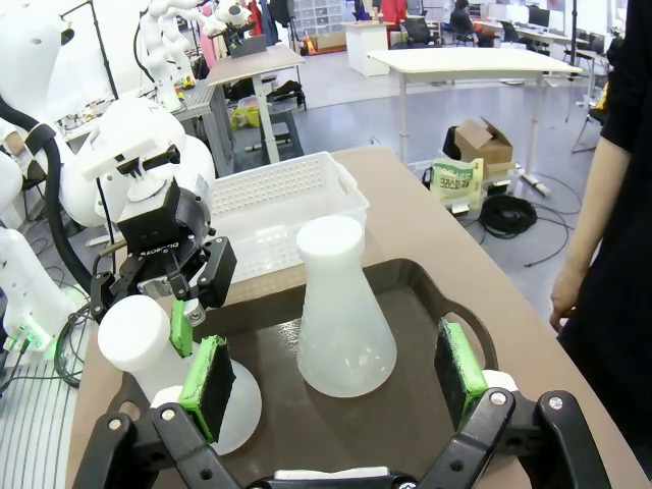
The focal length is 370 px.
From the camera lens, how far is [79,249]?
2363mm

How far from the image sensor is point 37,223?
2929mm

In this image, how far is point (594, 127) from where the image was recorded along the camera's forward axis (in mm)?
2998

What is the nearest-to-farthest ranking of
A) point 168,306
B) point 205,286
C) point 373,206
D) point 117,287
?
point 205,286 < point 117,287 < point 168,306 < point 373,206

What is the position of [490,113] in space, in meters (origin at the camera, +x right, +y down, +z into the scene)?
(1.730, -1.488, 3.448)

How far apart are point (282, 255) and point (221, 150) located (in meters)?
1.953

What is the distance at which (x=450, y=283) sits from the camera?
0.463 metres

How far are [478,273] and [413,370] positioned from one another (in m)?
0.182

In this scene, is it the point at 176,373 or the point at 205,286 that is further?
the point at 205,286

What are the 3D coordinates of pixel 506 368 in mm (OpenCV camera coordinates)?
(194, 123, 353)

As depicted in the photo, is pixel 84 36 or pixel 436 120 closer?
pixel 84 36

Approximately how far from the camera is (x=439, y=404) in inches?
12.97

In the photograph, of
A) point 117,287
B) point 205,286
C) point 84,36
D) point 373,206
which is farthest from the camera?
point 84,36

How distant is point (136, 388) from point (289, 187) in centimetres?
42.0

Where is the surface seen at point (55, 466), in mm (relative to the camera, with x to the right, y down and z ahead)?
(-452, 353, 418)

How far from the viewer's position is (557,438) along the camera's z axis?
71 millimetres

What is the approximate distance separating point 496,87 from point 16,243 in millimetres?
5238

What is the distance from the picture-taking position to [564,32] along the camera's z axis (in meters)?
4.123

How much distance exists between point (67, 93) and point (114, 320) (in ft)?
8.088

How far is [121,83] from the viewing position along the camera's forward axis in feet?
7.233

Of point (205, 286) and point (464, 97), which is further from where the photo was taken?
point (464, 97)

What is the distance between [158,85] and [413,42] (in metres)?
4.429

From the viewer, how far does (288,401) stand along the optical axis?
0.356 metres
